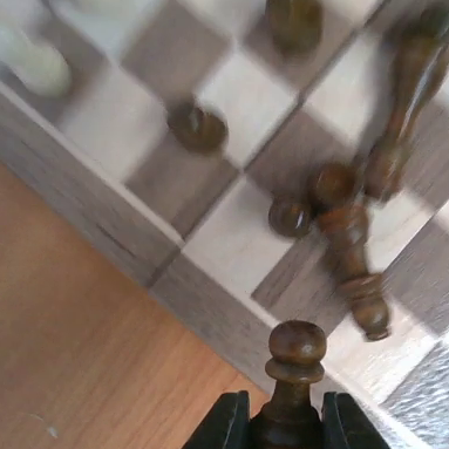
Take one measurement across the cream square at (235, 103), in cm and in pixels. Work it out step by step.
Physical size ≈ 2.8 cm
Edge pixels: (206, 80), (271, 132)
Apparent size = √((271 − 206)² + (132 − 80)²) = 83 px
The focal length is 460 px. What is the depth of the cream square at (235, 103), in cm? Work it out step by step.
Distance = focal length × physical size ÷ apparent size = 460 × 2.8 ÷ 83 = 15.5 cm
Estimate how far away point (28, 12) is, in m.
0.16
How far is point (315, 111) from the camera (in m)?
0.15
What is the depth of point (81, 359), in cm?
19.1
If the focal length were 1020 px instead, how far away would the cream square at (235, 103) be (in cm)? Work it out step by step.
Distance = focal length × physical size ÷ apparent size = 1020 × 2.8 ÷ 83 = 34.4 cm
